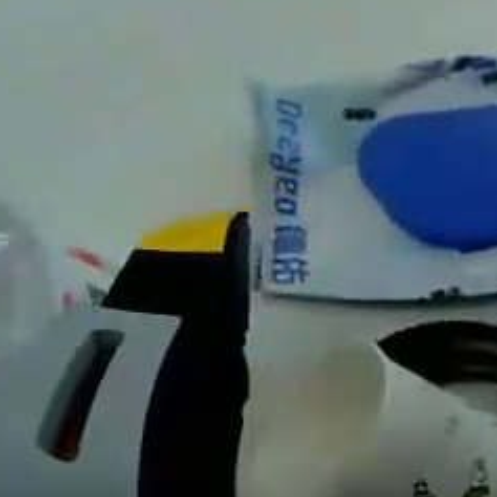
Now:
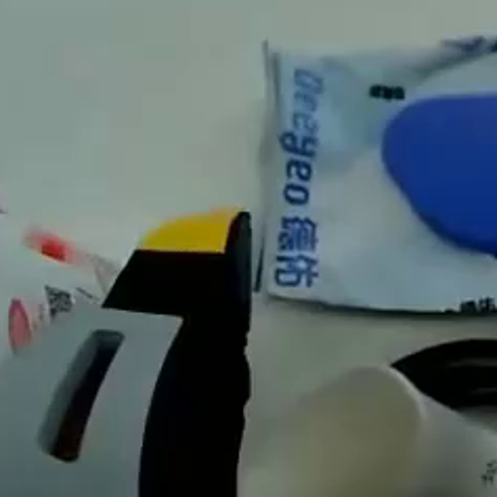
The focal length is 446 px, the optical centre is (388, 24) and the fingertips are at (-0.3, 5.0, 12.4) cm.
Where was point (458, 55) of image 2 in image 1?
[421, 76]
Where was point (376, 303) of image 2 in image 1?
[358, 295]
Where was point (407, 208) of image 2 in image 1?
[383, 213]
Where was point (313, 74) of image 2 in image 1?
[292, 102]
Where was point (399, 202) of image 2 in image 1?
[375, 208]
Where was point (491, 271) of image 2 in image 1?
[458, 264]
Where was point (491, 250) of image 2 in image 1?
[458, 246]
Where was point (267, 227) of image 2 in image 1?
[262, 235]
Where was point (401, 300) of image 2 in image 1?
[380, 292]
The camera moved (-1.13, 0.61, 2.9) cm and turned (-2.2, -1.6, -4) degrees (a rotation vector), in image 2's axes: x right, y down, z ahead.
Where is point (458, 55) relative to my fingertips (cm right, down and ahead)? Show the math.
Match in image 1: (421, 76)
Lens distortion: small
Corrected for the turn = (421, 76) rotated by (2.2, 1.6, 4) degrees = (430, 61)
Disparity in x = 430 − 458 = -28 px
Pixels from centre = 430 − 388 = 42 px
Depth = (focal length × move right − pixels from centre × move ahead) / disparity = (446 × (-1.13) − 42 × 2.9) / (-28) = (-503.98 − 121.8) / (-28) = -625.78 / (-28) = 22.3 cm
Right of the camera = (x − centre x) × depth / focal length = (458 − 388) × 22.3 / 446 = 3.5 cm
Down from the camera = (y − centre y) × depth / focal length = (55 − 24) × 22.3 / 446 = 1.6 cm
From the fingertips = (right, down, depth) − fingertips = (3.5, 1.6, 22.3) − (-0.3, 5.0, 12.4) = (3.8, -3.4, 9.9) cm
Between the fingers? no
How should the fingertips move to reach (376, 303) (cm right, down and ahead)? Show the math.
Match in image 1: (358, 295)
Lens distortion: too large to triangulate
Depth by eye ≈ 14.3 cm
Right of the camera ≈ -0.4 cm
Down from the camera ≈ 10.4 cm
From the fingertips = (right, down, depth) − fingertips = (-0.4, 10.4, 14.3) − (-0.3, 5.0, 12.4) = (-0.1, 5.4, 1.9) cm
Between the fingers? no
